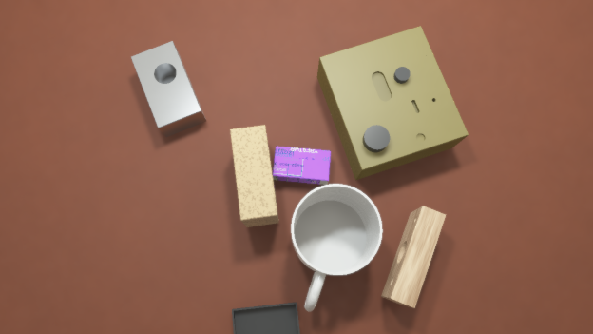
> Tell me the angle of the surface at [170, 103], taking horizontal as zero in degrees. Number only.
0
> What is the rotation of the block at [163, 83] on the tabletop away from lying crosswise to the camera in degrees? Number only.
67
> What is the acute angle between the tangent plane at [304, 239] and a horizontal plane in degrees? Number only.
0
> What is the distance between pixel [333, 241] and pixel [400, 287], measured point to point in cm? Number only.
10
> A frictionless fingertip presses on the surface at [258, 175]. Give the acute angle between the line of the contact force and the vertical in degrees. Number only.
0
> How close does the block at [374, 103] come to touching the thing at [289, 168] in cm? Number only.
2
